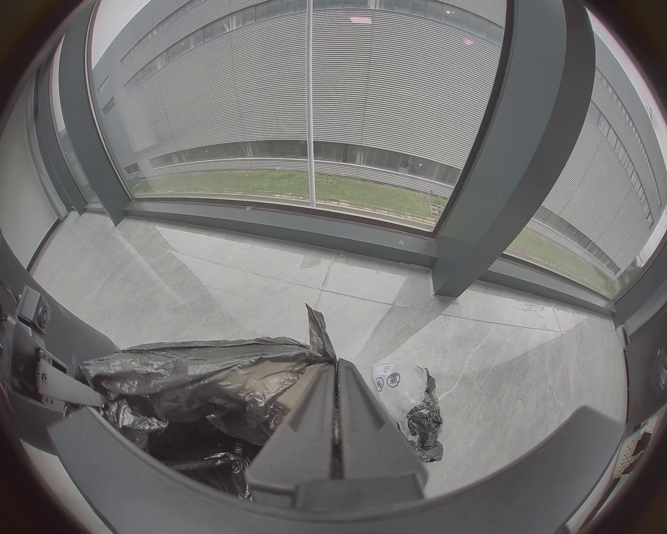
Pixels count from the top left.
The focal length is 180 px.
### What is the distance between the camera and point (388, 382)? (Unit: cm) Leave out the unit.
24.3

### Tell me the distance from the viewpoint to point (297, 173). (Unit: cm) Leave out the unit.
42.2

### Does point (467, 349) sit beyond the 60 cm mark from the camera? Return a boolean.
False

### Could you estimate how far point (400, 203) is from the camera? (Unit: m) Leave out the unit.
0.424

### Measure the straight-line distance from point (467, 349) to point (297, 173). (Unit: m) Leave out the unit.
0.573

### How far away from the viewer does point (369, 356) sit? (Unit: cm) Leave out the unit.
31.8

